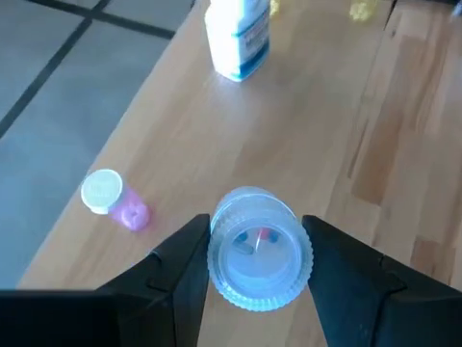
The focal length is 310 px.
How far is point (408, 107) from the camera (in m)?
0.427
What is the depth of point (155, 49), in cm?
165.1
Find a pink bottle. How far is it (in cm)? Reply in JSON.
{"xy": [116, 199], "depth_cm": 18.5}
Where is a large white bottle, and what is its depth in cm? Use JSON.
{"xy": [240, 40], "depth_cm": 24.3}
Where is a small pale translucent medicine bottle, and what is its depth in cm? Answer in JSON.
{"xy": [259, 253], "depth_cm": 9.3}
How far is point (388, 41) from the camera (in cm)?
47.6
